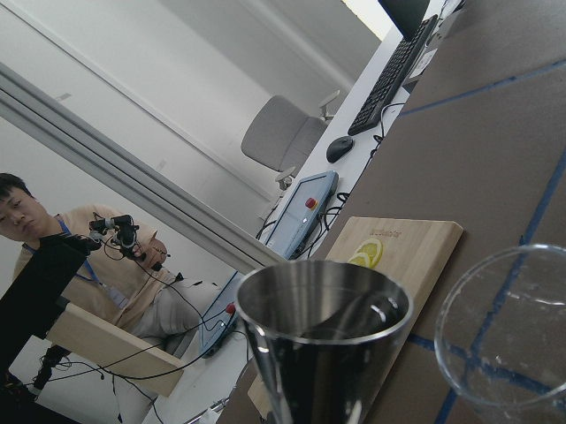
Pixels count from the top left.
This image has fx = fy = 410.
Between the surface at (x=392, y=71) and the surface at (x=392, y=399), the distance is 43.0 inches.
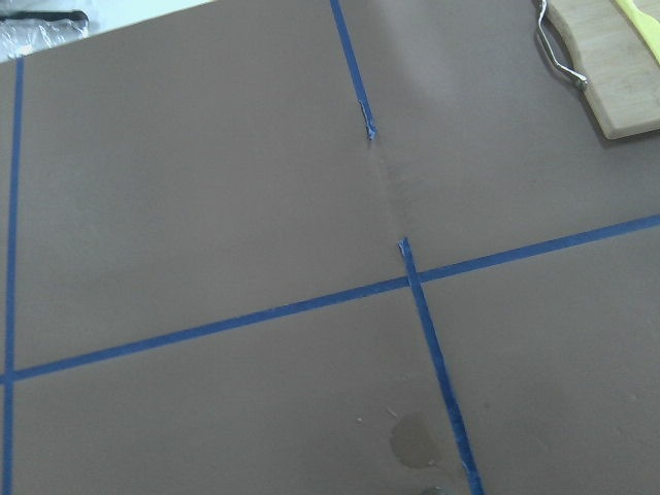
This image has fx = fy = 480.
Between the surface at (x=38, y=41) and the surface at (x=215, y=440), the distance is 26.3 inches.
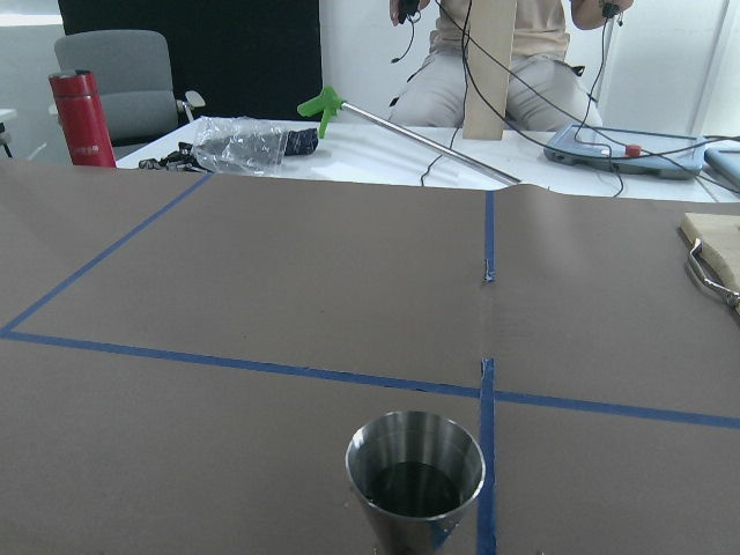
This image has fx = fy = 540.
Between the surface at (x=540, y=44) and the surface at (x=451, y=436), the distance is 64.4 inches.
